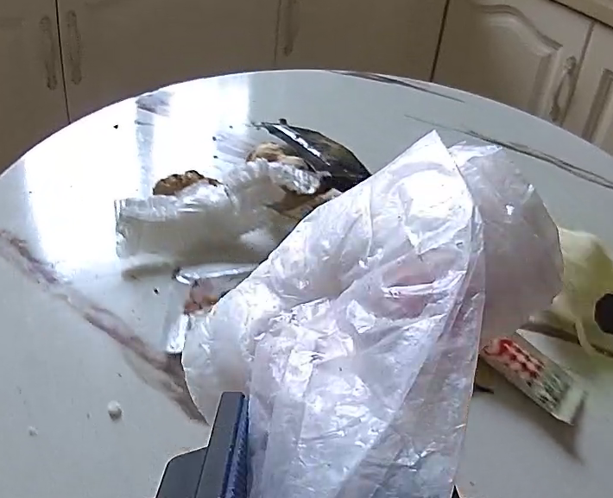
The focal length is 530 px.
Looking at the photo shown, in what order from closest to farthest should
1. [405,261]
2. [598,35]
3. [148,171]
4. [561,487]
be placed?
[405,261], [561,487], [148,171], [598,35]

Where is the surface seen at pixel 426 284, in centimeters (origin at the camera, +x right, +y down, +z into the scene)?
(2.2, 0.6, 9.9)

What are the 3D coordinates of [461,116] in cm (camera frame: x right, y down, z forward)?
(15.1, -13.1, 51.0)

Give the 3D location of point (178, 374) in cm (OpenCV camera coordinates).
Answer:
(-6.0, 5.8, 24.7)

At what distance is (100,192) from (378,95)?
294 millimetres

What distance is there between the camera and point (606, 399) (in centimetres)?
25.4

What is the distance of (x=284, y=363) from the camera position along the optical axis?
0.348 feet

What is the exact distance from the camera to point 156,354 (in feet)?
0.838

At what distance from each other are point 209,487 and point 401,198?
0.069m

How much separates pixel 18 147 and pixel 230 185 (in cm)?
85.9

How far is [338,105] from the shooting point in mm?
499

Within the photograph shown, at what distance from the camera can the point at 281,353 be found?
108 millimetres

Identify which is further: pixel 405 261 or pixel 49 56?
pixel 49 56

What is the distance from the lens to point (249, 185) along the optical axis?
30.0 centimetres

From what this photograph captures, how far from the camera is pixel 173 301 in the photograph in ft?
0.930

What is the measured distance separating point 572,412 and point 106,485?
0.219 meters

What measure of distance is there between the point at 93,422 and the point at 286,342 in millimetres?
153

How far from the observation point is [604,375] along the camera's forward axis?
0.876 ft

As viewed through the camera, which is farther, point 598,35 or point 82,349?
point 598,35

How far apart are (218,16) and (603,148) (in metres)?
0.781

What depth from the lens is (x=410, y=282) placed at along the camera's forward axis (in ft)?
0.330

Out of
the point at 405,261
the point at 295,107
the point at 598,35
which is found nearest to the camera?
the point at 405,261

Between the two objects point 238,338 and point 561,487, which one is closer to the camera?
point 238,338
